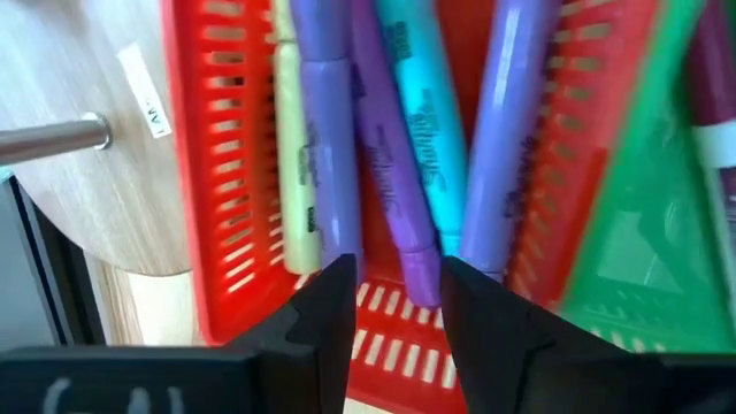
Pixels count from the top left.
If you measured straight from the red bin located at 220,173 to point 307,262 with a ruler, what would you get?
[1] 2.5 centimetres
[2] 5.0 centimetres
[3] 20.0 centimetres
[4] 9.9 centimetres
[2]
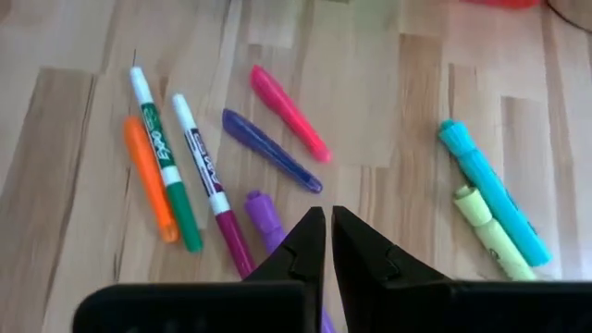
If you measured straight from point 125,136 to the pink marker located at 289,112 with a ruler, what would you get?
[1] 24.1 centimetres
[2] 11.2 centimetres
[2]
